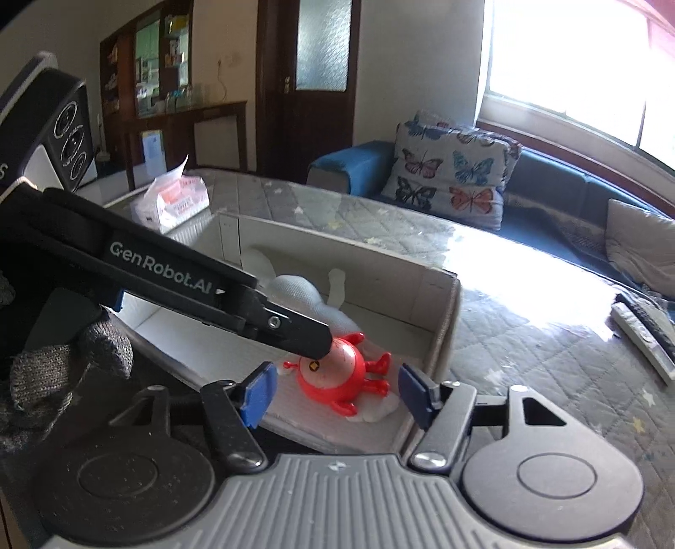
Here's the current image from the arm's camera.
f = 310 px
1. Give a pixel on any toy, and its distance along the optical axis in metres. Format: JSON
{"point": [337, 375], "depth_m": 0.21}
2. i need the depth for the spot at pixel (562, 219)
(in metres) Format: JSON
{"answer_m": 1.37}
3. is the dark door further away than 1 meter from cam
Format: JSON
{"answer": true}
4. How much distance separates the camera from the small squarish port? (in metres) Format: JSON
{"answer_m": null}
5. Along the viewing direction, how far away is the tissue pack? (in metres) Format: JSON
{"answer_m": 0.45}
